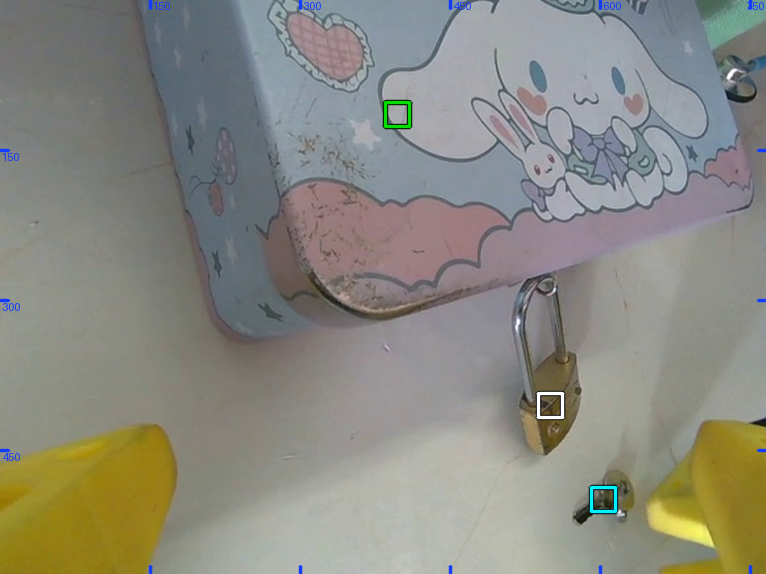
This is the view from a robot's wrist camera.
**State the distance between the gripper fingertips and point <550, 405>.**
About 9.5 centimeters

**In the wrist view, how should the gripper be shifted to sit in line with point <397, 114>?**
0.7 centimeters to the left; 5.4 centimeters up

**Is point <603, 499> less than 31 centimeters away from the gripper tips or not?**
Yes

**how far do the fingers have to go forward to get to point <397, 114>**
About 3.1 centimeters

